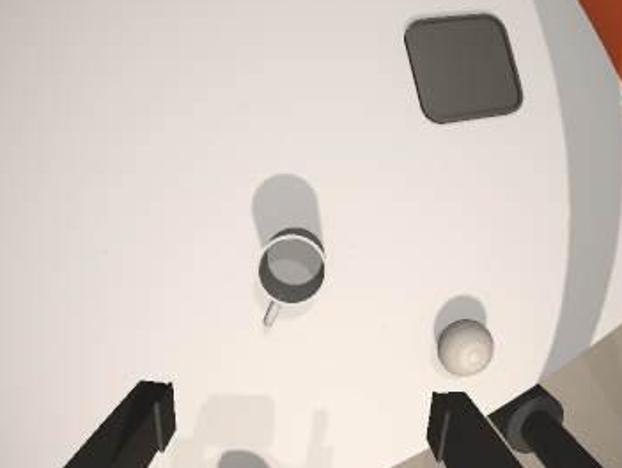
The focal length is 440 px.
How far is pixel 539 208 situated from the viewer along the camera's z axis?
1.631ft

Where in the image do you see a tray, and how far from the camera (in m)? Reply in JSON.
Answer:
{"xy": [463, 68], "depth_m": 0.479}

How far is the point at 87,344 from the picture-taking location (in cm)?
51.2

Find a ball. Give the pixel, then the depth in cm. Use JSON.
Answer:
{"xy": [465, 348], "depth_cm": 44.8}

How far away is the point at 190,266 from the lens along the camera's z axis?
0.503 meters

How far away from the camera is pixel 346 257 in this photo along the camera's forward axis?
502mm

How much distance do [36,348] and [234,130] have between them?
396 mm

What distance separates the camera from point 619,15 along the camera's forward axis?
0.414 meters

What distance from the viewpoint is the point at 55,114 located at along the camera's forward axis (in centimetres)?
48.5

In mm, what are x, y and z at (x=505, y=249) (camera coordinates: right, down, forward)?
(235, 16, 502)

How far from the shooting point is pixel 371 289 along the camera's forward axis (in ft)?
1.659

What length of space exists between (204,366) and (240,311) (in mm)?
85

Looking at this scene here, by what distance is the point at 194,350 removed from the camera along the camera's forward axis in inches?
20.16

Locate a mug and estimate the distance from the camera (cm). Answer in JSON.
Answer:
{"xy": [291, 270], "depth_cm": 49.9}

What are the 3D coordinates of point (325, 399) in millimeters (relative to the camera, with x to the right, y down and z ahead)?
(18, 203, 518)
